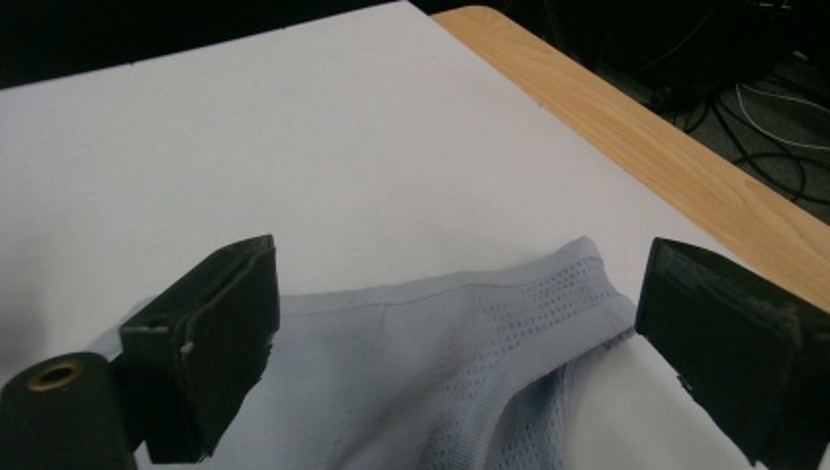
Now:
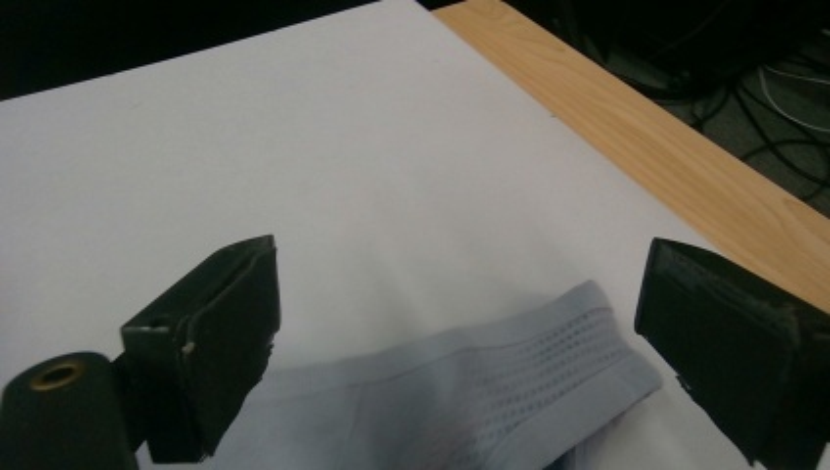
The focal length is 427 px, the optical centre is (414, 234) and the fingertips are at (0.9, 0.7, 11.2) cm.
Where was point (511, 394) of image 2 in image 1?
[514, 320]
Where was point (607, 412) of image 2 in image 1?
[598, 336]
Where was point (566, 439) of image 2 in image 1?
[562, 355]
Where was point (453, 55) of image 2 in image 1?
[450, 53]
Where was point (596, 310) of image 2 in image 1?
[589, 259]
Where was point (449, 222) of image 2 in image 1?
[449, 191]
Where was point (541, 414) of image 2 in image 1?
[539, 336]
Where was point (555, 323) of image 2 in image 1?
[552, 270]
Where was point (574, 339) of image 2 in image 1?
[569, 281]
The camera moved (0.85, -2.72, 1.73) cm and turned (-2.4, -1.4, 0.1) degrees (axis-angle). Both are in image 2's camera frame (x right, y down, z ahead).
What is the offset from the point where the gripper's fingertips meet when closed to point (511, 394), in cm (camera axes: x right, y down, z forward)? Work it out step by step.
Same point in image 1: (514, 320)
Lens distortion: small
With the camera's turn undone = (514, 320) rotated by (2.4, 1.4, -0.1) degrees = (524, 302)
Disparity in y = 302 - 394 = -92 px
Pixels from centre = 302 - 234 = 68 px
Depth = (focal length × move down - pixels from centre × move ahead) / disparity = (427 × (-2.72) - 68 × 1.73) / (-92) = (-1161.44 - 117.64) / (-92) = -1279.08 / (-92) = 13.9 cm
Right of the camera = (x - centre x) × depth / focal length = (511 - 414) × 13.9 / 427 = 3.2 cm
Down from the camera = (y - centre y) × depth / focal length = (394 - 234) × 13.9 / 427 = 5.2 cm
From the fingertips = (right, down, depth) - fingertips = (3.2, 5.2, 13.9) - (0.9, 0.7, 11.2) = (2.3, 4.5, 2.7) cm
Would closing now pinch that exact spot? no
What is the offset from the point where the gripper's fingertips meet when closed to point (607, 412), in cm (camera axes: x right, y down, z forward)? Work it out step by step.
Same point in image 1: (598, 336)
Lens distortion: small
With the camera's turn undone = (598, 336) rotated by (2.4, 1.4, -0.1) degrees = (609, 318)
Disparity in y = 318 - 412 = -94 px
Pixels from centre = 318 - 234 = 84 px
Depth = (focal length × move down - pixels from centre × move ahead) / disparity = (427 × (-2.72) - 84 × 1.73) / (-94) = (-1161.44 - 145.32) / (-94) = -1306.76 / (-94) = 13.9 cm
Right of the camera = (x - centre x) × depth / focal length = (607 - 414) × 13.9 / 427 = 6.3 cm
Down from the camera = (y - centre y) × depth / focal length = (412 - 234) × 13.9 / 427 = 5.8 cm
From the fingertips = (right, down, depth) - fingertips = (6.3, 5.8, 13.9) - (0.9, 0.7, 11.2) = (5.4, 5.1, 2.7) cm
Would closing now pinch that exact spot? no
